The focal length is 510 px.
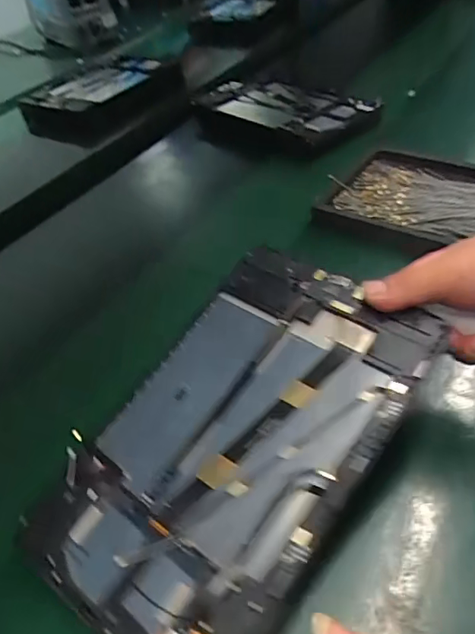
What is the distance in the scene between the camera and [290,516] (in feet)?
0.840

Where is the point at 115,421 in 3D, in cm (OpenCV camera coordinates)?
(-7.6, 6.6, 32.2)

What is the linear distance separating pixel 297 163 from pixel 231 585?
54.4 cm

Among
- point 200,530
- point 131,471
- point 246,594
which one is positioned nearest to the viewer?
point 246,594

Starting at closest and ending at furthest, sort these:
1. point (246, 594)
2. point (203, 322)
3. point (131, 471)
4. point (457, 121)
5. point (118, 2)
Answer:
point (246, 594) → point (131, 471) → point (203, 322) → point (457, 121) → point (118, 2)

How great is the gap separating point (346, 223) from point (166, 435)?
0.979 ft

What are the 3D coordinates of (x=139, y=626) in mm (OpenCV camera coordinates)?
(-49, 154, 248)

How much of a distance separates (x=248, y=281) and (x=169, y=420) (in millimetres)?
108

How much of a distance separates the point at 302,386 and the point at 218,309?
0.087 metres

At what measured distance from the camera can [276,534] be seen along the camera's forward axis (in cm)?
25.3

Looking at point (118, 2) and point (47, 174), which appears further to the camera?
point (118, 2)

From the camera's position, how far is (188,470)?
0.288 meters

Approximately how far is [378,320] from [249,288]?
0.295 feet

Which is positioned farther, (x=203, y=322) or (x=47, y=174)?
(x=47, y=174)

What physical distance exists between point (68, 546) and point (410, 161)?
50.5cm

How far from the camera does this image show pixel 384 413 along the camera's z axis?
0.271 m

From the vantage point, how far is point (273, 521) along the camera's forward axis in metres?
0.257

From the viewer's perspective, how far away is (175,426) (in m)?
0.308

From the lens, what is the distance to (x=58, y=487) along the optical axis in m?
0.306

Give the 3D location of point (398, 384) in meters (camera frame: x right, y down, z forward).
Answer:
(0.090, 0.037, 0.278)

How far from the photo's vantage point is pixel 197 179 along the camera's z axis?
2.338 feet

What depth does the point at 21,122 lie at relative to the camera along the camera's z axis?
0.903 metres
